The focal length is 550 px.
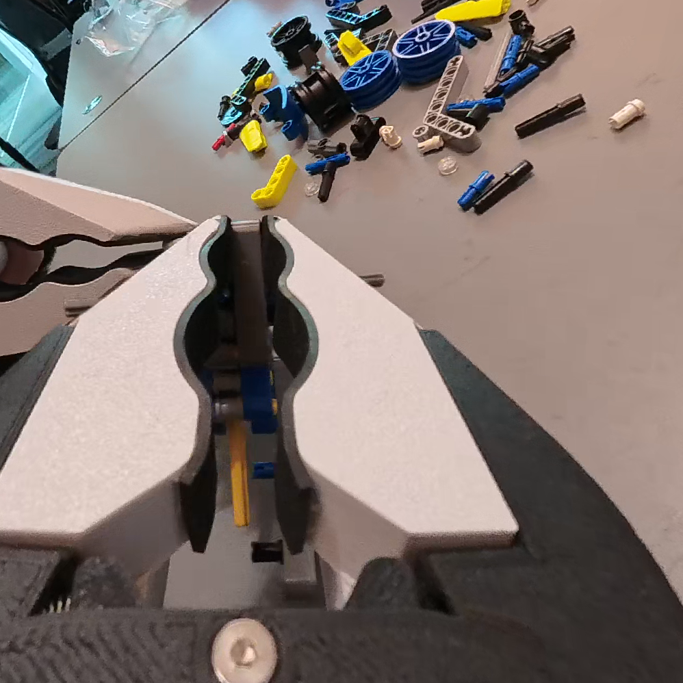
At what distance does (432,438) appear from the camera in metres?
0.081

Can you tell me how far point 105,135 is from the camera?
0.527 metres

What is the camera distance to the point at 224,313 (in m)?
0.146

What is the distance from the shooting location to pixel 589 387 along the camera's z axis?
160 millimetres

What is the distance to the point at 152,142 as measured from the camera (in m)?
0.438

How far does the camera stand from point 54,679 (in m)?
0.048

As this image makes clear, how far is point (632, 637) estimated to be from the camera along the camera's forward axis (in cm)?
6.5

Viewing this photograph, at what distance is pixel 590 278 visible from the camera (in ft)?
0.576

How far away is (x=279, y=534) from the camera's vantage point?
6.93 inches
